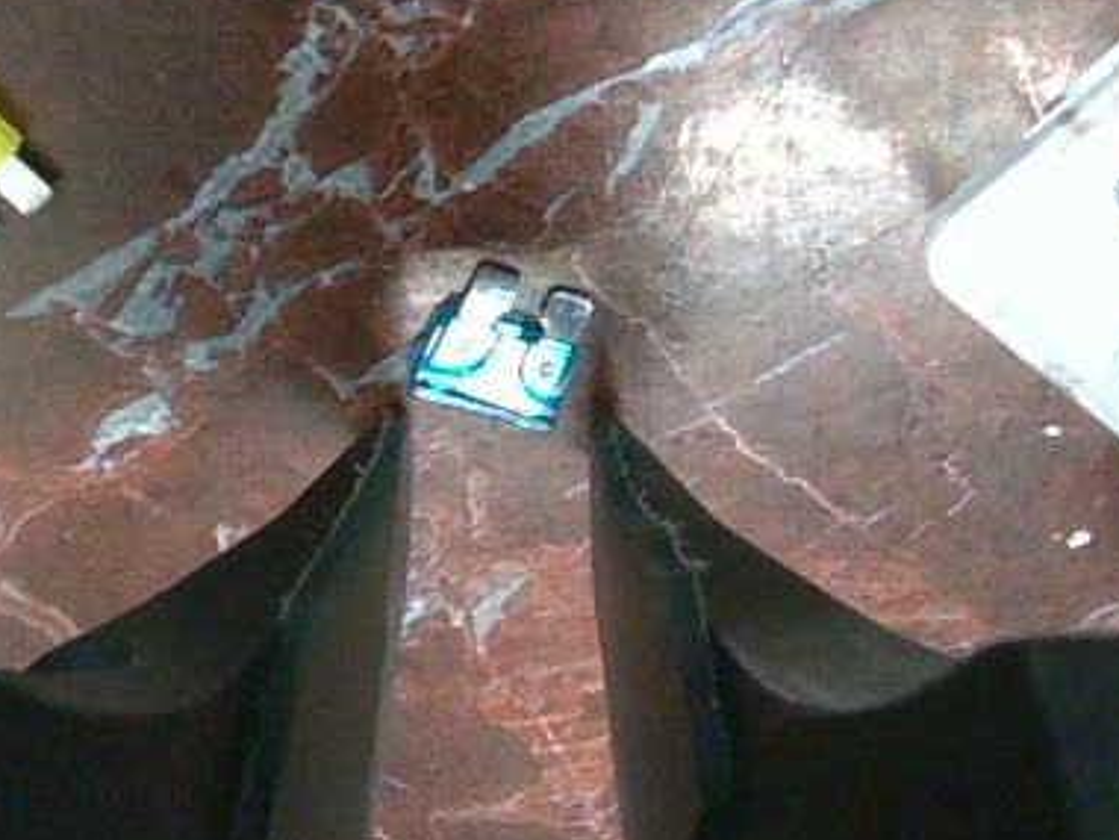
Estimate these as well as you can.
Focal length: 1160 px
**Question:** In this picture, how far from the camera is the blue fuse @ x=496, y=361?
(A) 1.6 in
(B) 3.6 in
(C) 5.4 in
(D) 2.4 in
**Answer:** C

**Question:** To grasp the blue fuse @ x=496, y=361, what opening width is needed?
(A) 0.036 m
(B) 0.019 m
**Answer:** B

